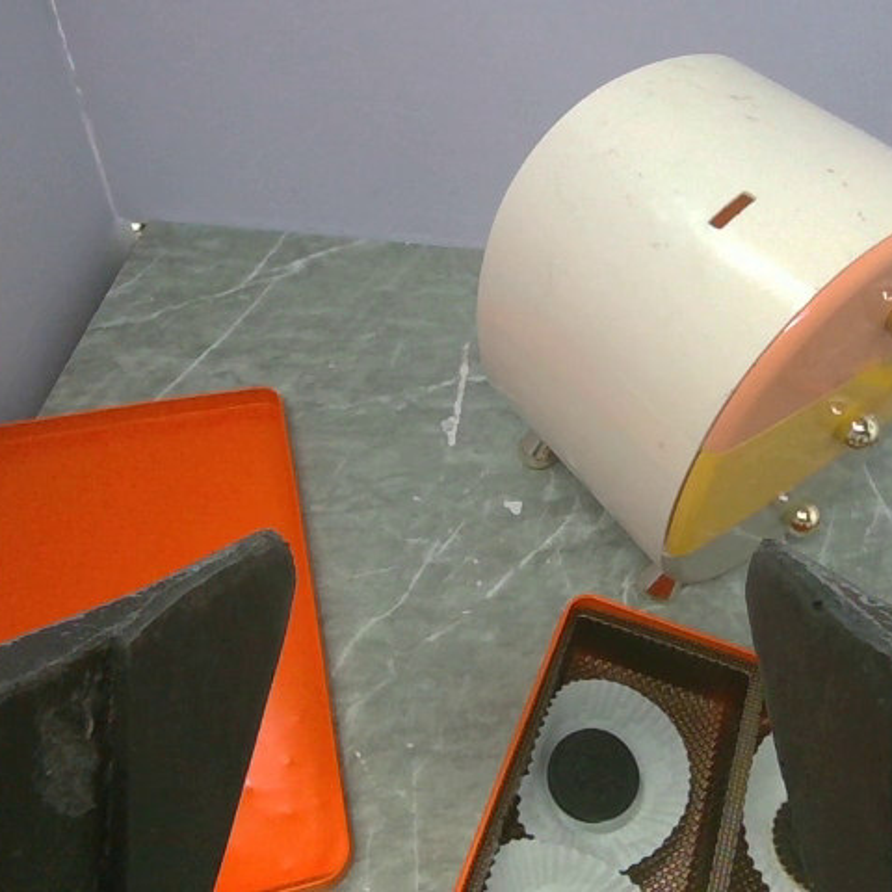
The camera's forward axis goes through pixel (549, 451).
1. From the gripper camera's point of view, where exactly is the orange lid? Please answer with x, y, z in centimeters using the axes x right, y forward, z up.
(-27.9, 49.7, -2.9)
